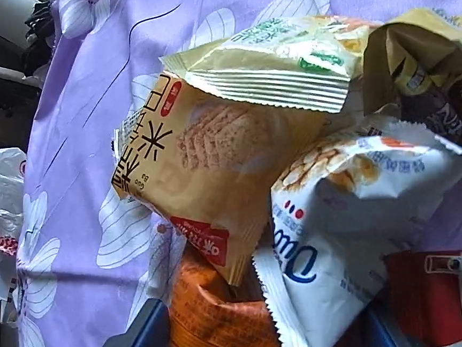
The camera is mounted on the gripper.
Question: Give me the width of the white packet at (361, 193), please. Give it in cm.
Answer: Around 4.0 cm.

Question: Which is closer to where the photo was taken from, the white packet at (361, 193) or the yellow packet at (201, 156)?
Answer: The white packet.

